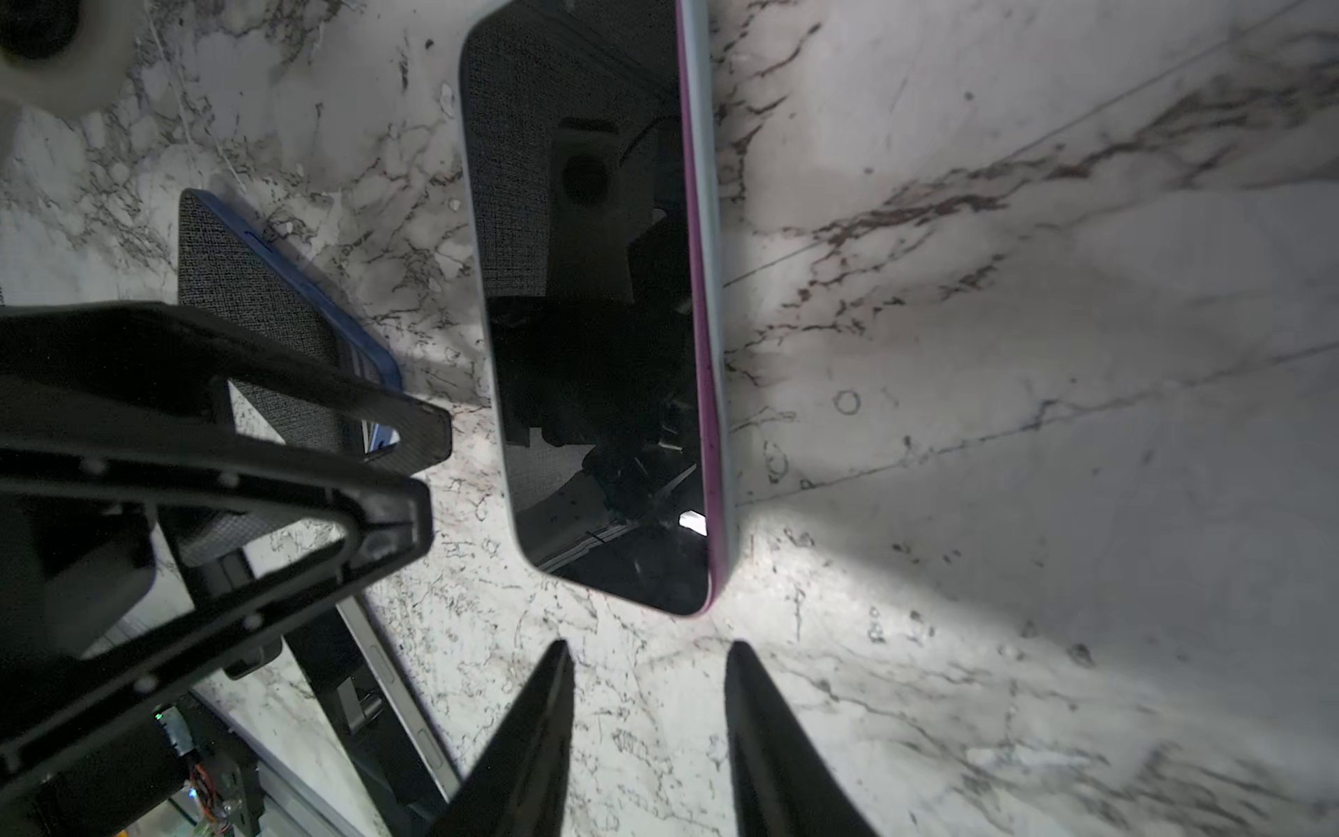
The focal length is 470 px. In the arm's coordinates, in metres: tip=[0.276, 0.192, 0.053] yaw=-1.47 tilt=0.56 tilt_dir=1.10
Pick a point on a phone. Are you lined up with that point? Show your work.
Phone: at (583, 77)
Where the gripper would land: (701, 591)
Offset right in the picture ≈ -0.031 m
Offset up in the picture ≈ 0.119 m
Picture right, in the arm's axes = (cos(yaw), sin(yaw)) = (cos(-1.47), sin(-1.47)) = (0.101, -0.995)
Picture up, in the arm's axes = (-sin(yaw), cos(yaw)) = (0.995, 0.101)
Move = offset right × picture right + offset up × picture up = -0.031 × (0.101, -0.995) + 0.119 × (0.995, 0.101) = (0.115, 0.043) m
Goal = tip + move = (0.276, 0.192) + (0.115, 0.043) = (0.391, 0.235) m
Length of the move = √(0.115² + 0.043²) = 0.123 m
Lined up (within 0.02 m)? 0.123 ≥ 0.02, so no
